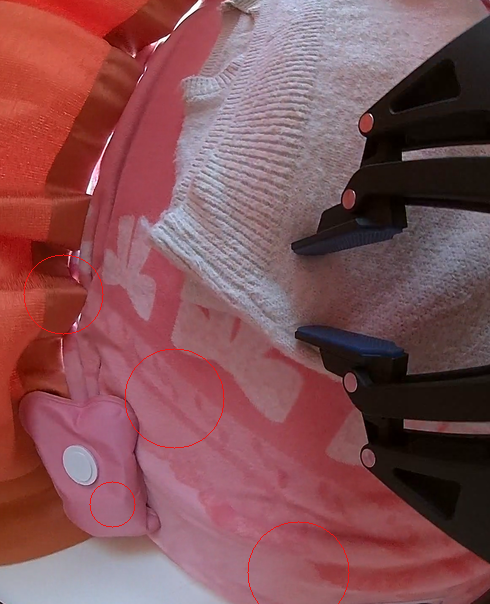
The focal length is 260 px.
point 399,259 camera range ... 0.097 m
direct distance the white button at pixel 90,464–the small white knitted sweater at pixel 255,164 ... 0.307 m
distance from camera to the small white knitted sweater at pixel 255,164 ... 0.129 m
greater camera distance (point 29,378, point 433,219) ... Point 29,378
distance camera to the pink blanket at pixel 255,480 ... 0.156 m
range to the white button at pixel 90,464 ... 0.193 m
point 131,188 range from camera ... 0.228 m
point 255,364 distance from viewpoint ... 0.158 m
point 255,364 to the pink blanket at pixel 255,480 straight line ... 0.092 m
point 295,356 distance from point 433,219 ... 0.092 m
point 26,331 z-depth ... 0.186 m
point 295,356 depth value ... 0.120 m
